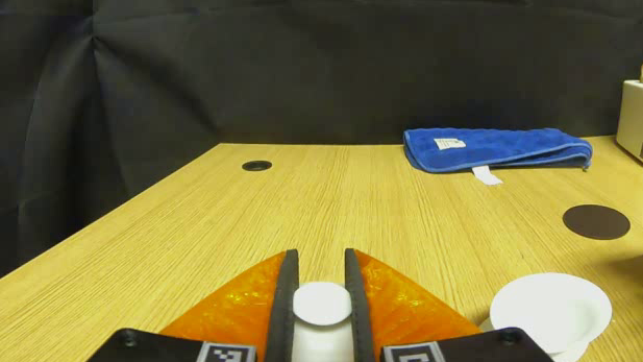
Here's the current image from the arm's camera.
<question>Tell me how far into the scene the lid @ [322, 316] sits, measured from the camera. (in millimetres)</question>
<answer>108mm</answer>
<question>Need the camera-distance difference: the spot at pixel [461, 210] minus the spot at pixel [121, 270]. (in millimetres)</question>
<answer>130mm</answer>
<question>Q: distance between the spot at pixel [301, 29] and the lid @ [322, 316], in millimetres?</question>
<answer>598mm</answer>
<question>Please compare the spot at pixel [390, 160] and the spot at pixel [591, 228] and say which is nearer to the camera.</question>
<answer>the spot at pixel [591, 228]</answer>
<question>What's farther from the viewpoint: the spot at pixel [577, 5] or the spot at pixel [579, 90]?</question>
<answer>the spot at pixel [579, 90]</answer>
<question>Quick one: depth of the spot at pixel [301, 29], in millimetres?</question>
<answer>571mm</answer>
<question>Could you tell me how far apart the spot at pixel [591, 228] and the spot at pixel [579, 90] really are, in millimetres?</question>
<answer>404mm</answer>
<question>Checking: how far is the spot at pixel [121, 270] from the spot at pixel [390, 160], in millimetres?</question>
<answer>499mm</answer>
